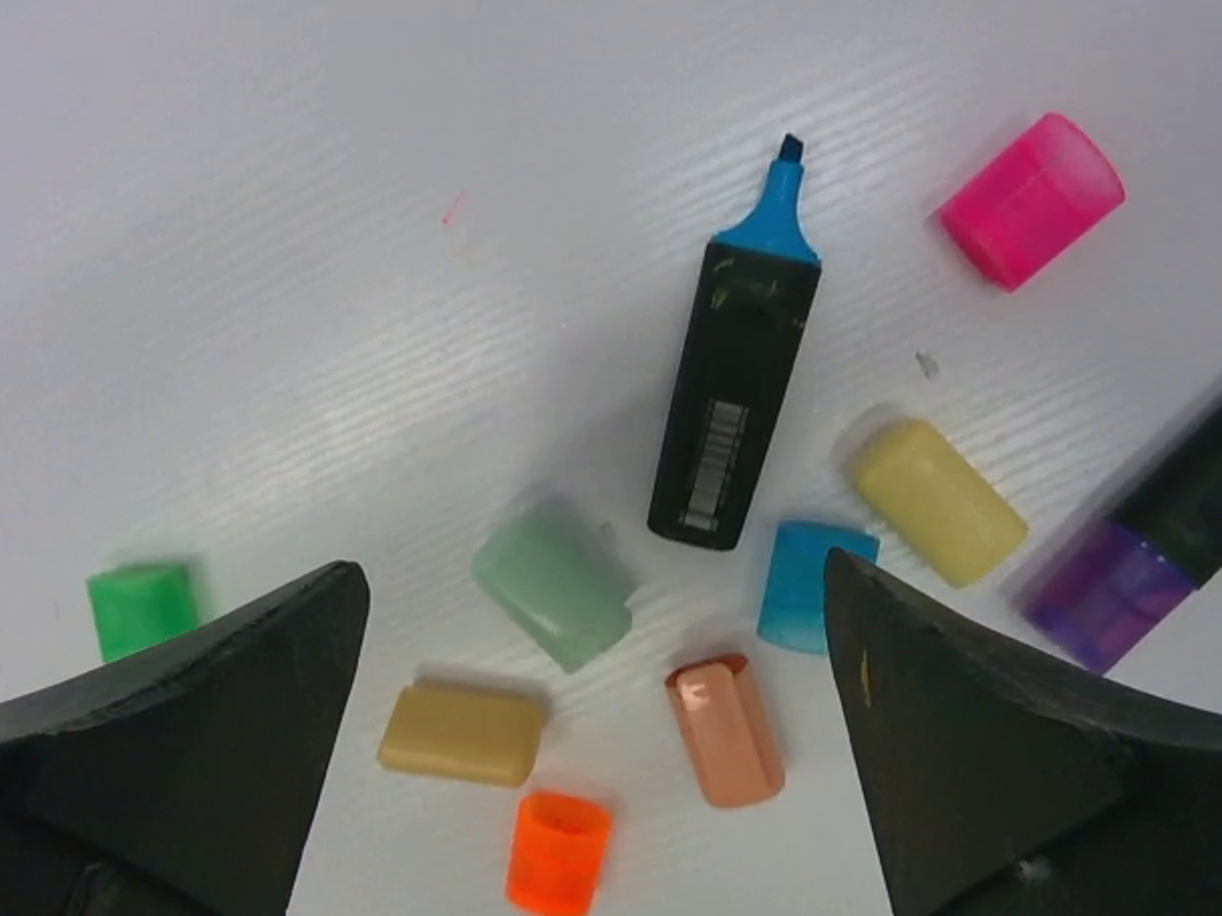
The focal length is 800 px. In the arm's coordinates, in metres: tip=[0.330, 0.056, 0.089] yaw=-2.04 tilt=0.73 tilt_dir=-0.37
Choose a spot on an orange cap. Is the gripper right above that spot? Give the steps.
Orange cap: pixel (560, 840)
Where the gripper would land: (624, 511)
Gap right in the picture ~ -0.018 m
Gap up in the picture ~ -0.090 m
Picture right, in the arm's axes = (cos(yaw), sin(yaw)) = (cos(-2.04), sin(-2.04)) = (-0.452, -0.892)
Picture up, in the arm's axes = (-sin(yaw), cos(yaw)) = (0.892, -0.452)
Move = gap right * picture right + gap up * picture up = -0.018 * (-0.452, -0.892) + (-0.090) * (0.892, -0.452) = (-0.072, 0.057) m
Target = tip + move = (0.330, 0.056) + (-0.072, 0.057) = (0.258, 0.113) m
Length of the move = sqrt((-0.072)**2 + 0.057**2) = 0.092 m
Lined up (within 0.02 m)? 0.092 >= 0.02, so no
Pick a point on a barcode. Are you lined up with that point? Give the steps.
Barcode: pixel (725, 419)
Where the gripper would land: (624, 511)
Gap right in the picture ~ 0.026 m
Gap up in the picture ~ 0.026 m
Picture right, in the arm's axes = (cos(yaw), sin(yaw)) = (cos(-2.04), sin(-2.04)) = (-0.452, -0.892)
Picture up, in the arm's axes = (-sin(yaw), cos(yaw)) = (0.892, -0.452)
Move = gap right * picture right + gap up * picture up = 0.026 * (-0.452, -0.892) + 0.026 * (0.892, -0.452) = (0.011, -0.035) m
Target = tip + move = (0.330, 0.056) + (0.011, -0.035) = (0.341, 0.021) m
Length of the move = sqrt(0.011**2 + (-0.035)**2) = 0.037 m
Lined up (within 0.02 m)? 0.037 >= 0.02, so no
